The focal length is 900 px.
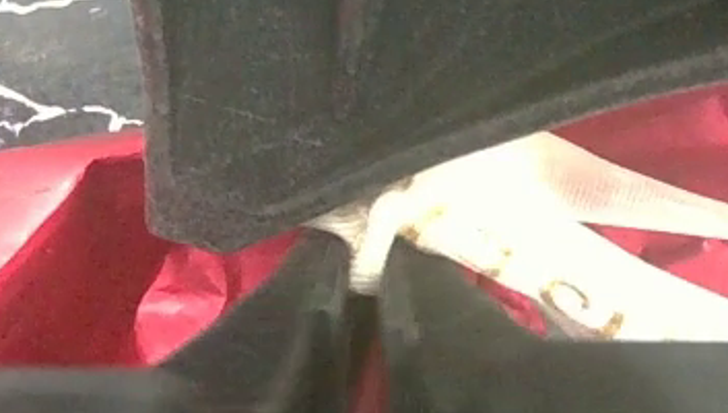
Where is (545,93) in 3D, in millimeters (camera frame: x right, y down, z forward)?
(18, -11, 87)

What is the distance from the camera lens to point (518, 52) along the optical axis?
0.088 meters

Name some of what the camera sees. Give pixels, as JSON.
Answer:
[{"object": "ribbon", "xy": [592, 209]}]

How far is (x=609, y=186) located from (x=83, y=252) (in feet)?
0.292

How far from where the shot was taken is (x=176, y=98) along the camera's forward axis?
10.4cm

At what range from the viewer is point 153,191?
0.116 metres

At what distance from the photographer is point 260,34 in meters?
0.094

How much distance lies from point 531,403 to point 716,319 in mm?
104

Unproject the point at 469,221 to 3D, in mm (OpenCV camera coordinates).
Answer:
(14, 2, 117)

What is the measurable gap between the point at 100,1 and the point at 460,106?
0.187 m

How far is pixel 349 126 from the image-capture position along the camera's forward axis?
0.329 feet

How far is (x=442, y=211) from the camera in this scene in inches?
4.54

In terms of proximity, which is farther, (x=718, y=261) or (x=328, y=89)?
(x=718, y=261)

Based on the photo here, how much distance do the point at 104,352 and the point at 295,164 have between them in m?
0.080

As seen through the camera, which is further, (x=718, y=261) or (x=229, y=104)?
(x=718, y=261)

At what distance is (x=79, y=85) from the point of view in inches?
9.70

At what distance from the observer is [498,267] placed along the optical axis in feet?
0.395
